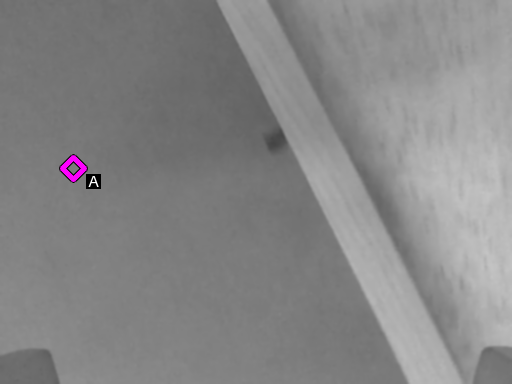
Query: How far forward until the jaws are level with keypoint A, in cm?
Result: ~13.3 cm
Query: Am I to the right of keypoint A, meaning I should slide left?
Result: yes
